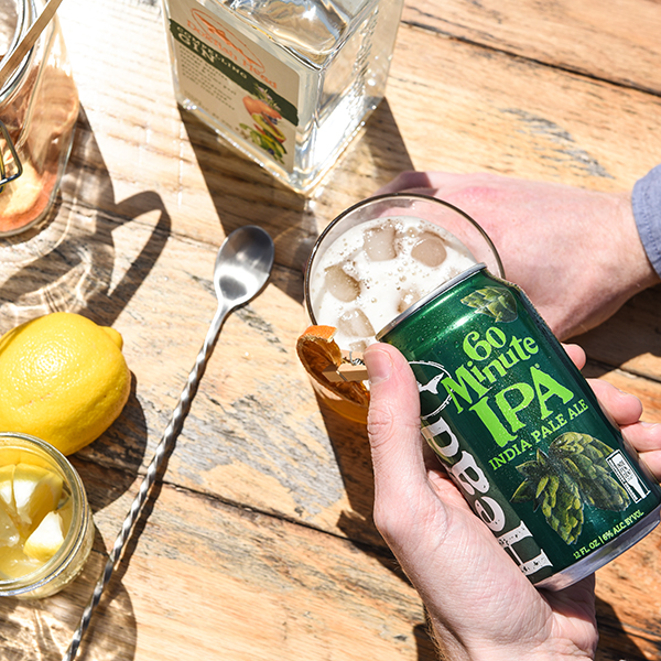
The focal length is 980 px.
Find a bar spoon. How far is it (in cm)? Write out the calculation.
Location: (231, 294)
Edges: (69, 658), (258, 228)
Apparent size = √((258 - 69)² + (658 - 228)²) = 470 px
Real size ≈ 25.1 cm
Depth = focal length × real size / apparent size = 980 × 25.1 / 470 = 52.3 cm
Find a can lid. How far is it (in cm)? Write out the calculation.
Location: (430, 298)
Edges: (376, 335), (484, 263)
Apparent size = √((484 - 376)² + (335 - 263)²) = 130 px
Real size ≈ 5.3 cm
Depth = focal length × real size / apparent size = 980 × 5.3 / 130 = 40.0 cm
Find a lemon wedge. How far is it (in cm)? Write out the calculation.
Location: (35, 494)
Edges: (31, 531), (36, 466)
Apparent size = √((36 - 31)² + (531 - 466)²) = 65 px
Real size ≈ 3.1 cm
Depth = focal length × real size / apparent size = 980 × 3.1 / 65 = 46.7 cm
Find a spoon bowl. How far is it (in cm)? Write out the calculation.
Location: (242, 264)
Edges: (227, 304), (258, 227)
Apparent size = √((258 - 227)² + (304 - 227)²) = 83 px
Real size ≈ 4.4 cm
Depth = focal length × real size / apparent size = 980 × 4.4 / 83 = 52.0 cm
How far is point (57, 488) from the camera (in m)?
0.480
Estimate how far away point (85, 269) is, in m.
0.528
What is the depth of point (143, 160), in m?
0.538
